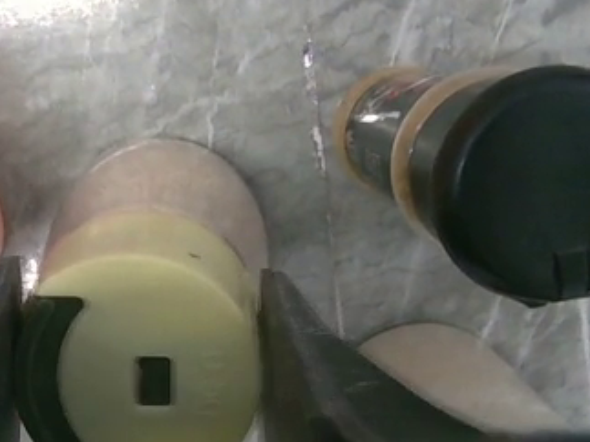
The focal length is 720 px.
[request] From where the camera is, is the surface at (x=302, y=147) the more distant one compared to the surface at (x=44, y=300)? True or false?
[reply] true
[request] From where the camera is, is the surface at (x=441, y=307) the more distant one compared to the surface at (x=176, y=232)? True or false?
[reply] true
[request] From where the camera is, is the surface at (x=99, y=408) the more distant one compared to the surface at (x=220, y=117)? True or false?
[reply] false
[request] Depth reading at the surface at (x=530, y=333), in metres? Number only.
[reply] 0.249
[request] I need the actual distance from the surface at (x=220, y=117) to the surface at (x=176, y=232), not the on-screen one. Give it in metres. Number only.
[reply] 0.098
